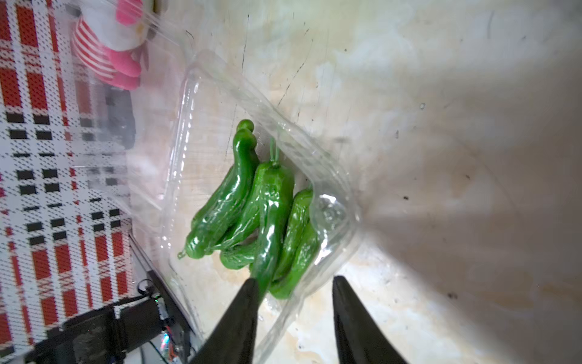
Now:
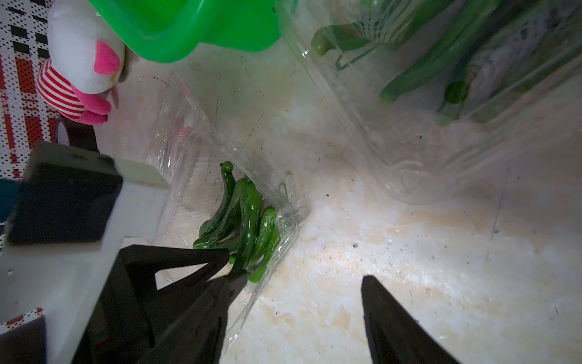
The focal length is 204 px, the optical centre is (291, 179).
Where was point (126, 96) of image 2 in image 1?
[155, 56]
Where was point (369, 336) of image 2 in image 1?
on the gripper
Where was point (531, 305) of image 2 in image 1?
out of view
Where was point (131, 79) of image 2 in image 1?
[160, 34]
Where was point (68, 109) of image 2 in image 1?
[102, 70]
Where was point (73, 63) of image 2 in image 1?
[96, 11]
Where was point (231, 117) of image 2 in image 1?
[261, 70]
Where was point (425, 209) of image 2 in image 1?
out of view
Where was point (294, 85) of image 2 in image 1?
[363, 1]
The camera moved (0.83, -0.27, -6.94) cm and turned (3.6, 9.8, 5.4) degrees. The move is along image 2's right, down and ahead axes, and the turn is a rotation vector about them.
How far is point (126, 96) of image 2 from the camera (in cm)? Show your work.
In image 1: (155, 56)
Lens distortion: small, but non-square pixels can throw off triangulation
Depth by eye ≈ 36.0 cm
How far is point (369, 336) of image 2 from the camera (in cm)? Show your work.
In image 1: it moves with the camera, so can't triangulate
Depth by eye ≈ 8.7 cm
